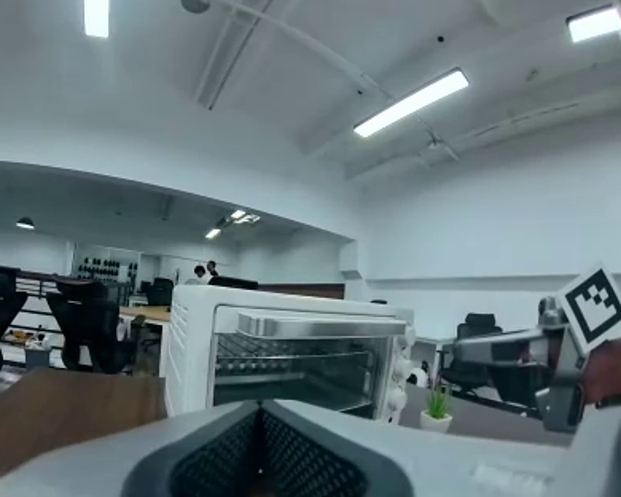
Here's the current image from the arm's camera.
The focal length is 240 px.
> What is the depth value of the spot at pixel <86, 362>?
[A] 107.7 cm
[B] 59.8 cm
A
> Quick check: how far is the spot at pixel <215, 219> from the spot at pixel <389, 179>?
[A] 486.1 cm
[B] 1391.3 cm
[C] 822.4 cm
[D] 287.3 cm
D
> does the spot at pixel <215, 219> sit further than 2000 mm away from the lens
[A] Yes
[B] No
A
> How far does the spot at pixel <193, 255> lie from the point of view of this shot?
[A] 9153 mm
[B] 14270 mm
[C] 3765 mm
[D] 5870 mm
C
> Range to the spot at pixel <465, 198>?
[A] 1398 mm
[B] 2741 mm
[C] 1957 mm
B
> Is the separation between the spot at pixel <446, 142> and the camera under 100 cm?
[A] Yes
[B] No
B
